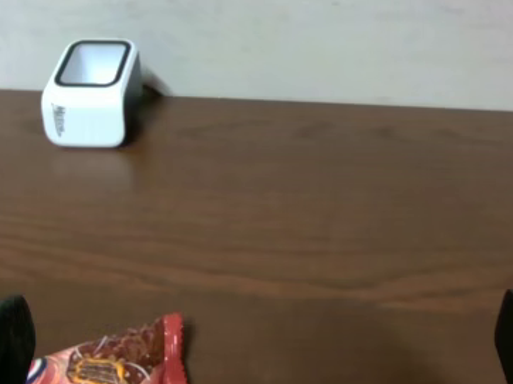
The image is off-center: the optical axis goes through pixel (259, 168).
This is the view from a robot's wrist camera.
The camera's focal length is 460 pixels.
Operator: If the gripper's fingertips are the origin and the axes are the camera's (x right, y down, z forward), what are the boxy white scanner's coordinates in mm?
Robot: (-171, -113, 375)
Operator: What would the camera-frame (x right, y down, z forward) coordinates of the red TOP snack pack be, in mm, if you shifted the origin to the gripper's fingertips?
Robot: (-77, 76, 150)
